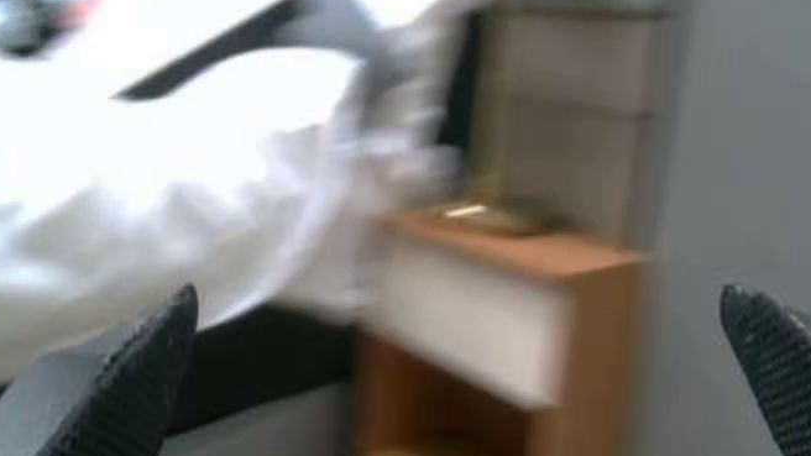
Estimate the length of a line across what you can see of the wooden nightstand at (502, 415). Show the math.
Actual size ≈ 51.4 cm
Opposite edges: (363, 394), (621, 434)
Size in pixels = √((621 - 363)² + (434 - 394)²) = 261 px
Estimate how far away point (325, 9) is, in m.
1.04
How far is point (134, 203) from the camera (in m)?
0.73
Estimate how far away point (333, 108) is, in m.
0.96
